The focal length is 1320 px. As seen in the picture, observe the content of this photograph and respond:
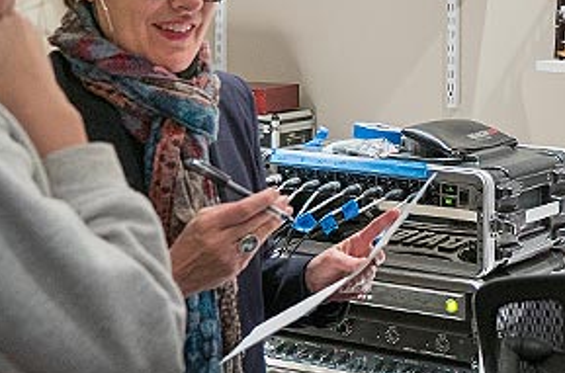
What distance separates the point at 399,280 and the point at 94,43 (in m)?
0.78

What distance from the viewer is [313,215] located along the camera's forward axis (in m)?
2.42

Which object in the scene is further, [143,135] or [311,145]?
[311,145]

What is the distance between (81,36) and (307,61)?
1548mm

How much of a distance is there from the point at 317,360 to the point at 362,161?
15.4 inches

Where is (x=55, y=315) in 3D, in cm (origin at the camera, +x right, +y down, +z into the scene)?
(-17, 10, 104)

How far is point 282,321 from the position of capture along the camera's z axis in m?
1.71

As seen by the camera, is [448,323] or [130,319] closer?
[130,319]

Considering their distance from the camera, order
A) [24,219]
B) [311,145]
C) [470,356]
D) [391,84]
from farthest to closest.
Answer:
[391,84], [311,145], [470,356], [24,219]

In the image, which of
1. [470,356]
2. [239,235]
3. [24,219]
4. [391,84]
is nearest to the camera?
[24,219]

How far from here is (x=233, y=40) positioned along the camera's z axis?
3497 millimetres

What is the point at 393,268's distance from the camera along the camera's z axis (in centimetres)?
235

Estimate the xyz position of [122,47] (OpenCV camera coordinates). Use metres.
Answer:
(-0.22, -0.19, 1.87)

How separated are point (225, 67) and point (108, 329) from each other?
252cm

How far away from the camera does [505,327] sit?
1708 mm

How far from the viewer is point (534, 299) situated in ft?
5.48

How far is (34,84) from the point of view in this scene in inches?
45.1

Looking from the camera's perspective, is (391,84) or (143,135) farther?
(391,84)

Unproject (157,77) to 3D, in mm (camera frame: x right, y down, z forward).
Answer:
(-167, -148, 1806)

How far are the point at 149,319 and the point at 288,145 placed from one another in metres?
2.18

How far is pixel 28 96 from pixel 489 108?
6.80 ft

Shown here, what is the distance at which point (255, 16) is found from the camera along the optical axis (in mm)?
3450

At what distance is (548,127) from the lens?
301 centimetres
